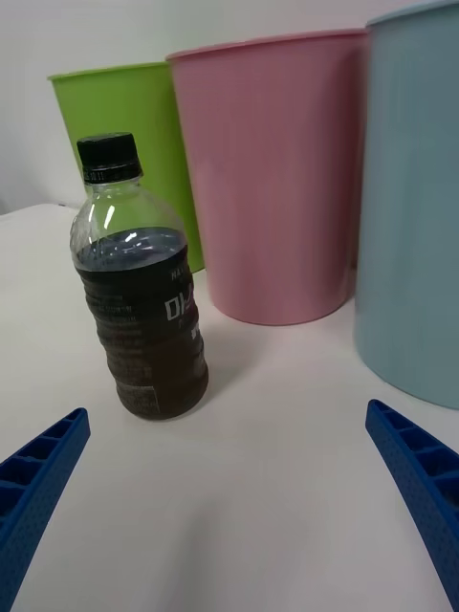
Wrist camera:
Prompt: If the pink bin at pixel x=273, y=154 were picked up and set down at the bottle, which way would it have moved across the image: left or right? Format: JSON
Response: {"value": "left"}

Prompt: Direction check: does moving the bottle to the light blue bin at pixel x=406, y=302 mean going left or right in the image? Format: JSON
Response: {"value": "right"}

Prompt: Does the bottle span less than 0.03 m in width? Format: JSON
Response: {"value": false}

Prompt: Horizontally in the photo, is the path from the lime green bin at pixel x=147, y=102 to the light blue bin at pixel x=406, y=302 to the right or to the left? Format: JSON
Response: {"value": "right"}

Prompt: To head to the lime green bin at pixel x=147, y=102, should the bottle move down or up in the image? Format: JSON
Response: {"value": "up"}

Prompt: In the image, is the lime green bin at pixel x=147, y=102 up or down from the light blue bin at pixel x=406, y=302? Format: JSON
Response: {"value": "up"}

